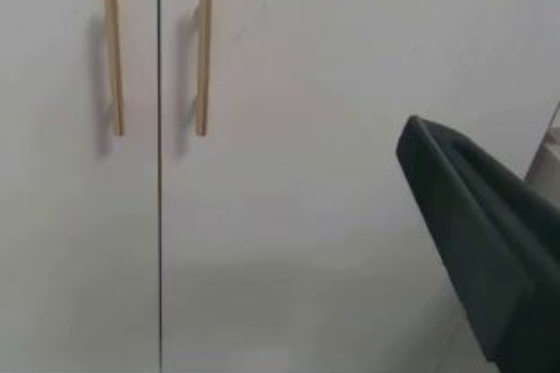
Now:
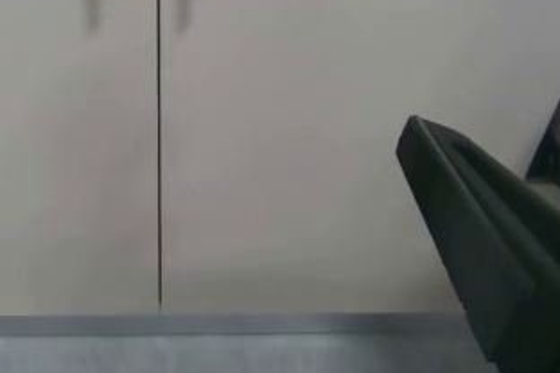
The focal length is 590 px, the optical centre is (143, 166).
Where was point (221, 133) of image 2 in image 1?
[214, 234]
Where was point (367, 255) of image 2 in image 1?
[345, 328]
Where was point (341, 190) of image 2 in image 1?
[321, 278]
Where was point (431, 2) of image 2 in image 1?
[395, 136]
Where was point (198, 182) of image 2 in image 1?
[194, 272]
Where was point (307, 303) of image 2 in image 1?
[292, 367]
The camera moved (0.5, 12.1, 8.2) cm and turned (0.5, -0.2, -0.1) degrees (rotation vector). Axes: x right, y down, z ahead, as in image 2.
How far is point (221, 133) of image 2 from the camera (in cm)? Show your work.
Match in image 1: (214, 234)
Lens distortion: small
With the camera's turn undone = (214, 234) rotated by (-0.5, 0.2, 0.1) degrees = (216, 239)
Parallax in y = 239 - 133 = 106 px
Pixels from centre = 239 - 166 = 73 px
Depth = (focal length × move down - pixels from centre × move ahead) / parallax = (590 × 12.1 - 73 × 8.2) / 106 = (7139 - 598.6) / 106 = 6540.4 / 106 = 61.7 cm
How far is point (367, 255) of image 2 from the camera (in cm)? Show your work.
Match in image 1: (345, 328)
Lens distortion: small
With the camera's turn undone = (345, 328) rotated by (-0.5, 0.2, 0.1) degrees = (348, 334)
Parallax in y = 334 - 255 = 79 px
Pixels from centre = 334 - 166 = 168 px
Depth = (focal length × move down - pixels from centre × move ahead) / parallax = (590 × 12.1 - 168 × 8.2) / 79 = (7139 - 1377.6) / 79 = 5761.4 / 79 = 72.9 cm
